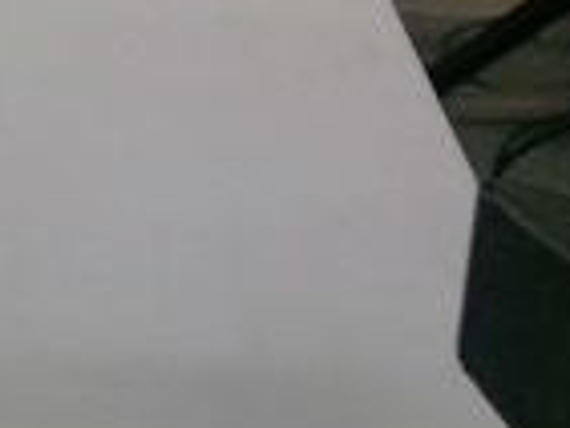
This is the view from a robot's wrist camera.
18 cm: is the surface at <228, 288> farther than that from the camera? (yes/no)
Yes
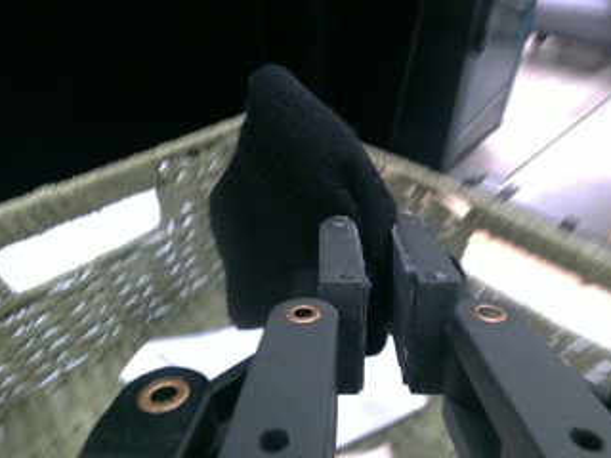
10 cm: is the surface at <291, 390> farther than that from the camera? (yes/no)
No
